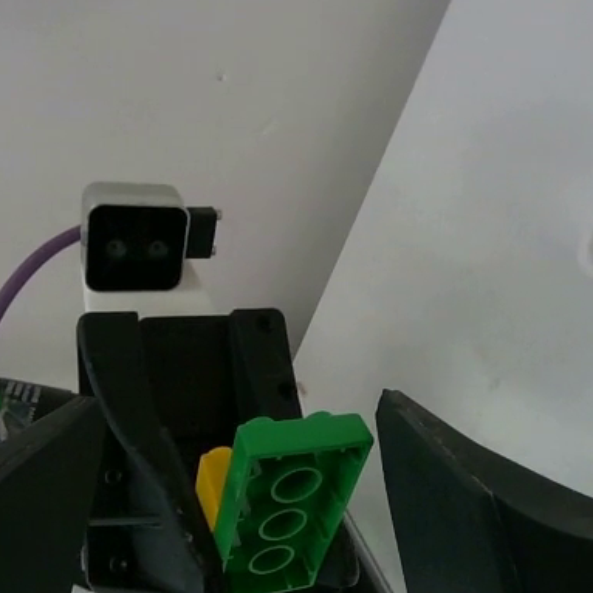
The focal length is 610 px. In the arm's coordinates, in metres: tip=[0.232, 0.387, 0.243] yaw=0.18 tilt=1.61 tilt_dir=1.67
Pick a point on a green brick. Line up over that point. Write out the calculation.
Green brick: pixel (290, 505)
Spot straight below the gripper: right of the picture
Offset right in the picture ≈ -0.013 m
Offset up in the picture ≈ -0.015 m
Picture right, in the arm's axes = (cos(yaw), sin(yaw)) = (cos(0.18), sin(0.18)) = (0.984, 0.179)
Picture up, in the arm's axes = (-sin(yaw), cos(yaw)) = (-0.179, 0.984)
Move = offset right * picture right + offset up * picture up = -0.013 * (0.984, 0.179) + (-0.015) * (-0.179, 0.984) = (-0.010, -0.017) m
New position = tip + move = (0.232, 0.387) + (-0.010, -0.017) = (0.222, 0.370) m
Distance to move = sqrt((-0.010)^2 + (-0.017)^2) = 0.01972 m
Lined up before the move (within 0.02 m)? 0.01972 < 0.02, so yes
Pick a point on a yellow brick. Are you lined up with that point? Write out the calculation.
Yellow brick: pixel (211, 483)
Spot straight below the gripper: right of the picture
Offset right in the picture ≈ -0.030 m
Offset up in the picture ≈ -0.004 m
Picture right, in the arm's axes = (cos(yaw), sin(yaw)) = (cos(0.18), sin(0.18)) = (0.984, 0.179)
Picture up, in the arm's axes = (-sin(yaw), cos(yaw)) = (-0.179, 0.984)
Move = offset right * picture right + offset up * picture up = -0.030 * (0.984, 0.179) + (-0.004) * (-0.179, 0.984) = (-0.029, -0.009) m
New position = tip + move = (0.232, 0.387) + (-0.029, -0.009) = (0.203, 0.378) m
Distance to move = sqrt((-0.029)^2 + (-0.009)^2) = 0.030 m
Lined up (within 0.02 m)? 0.030 >= 0.02, so no
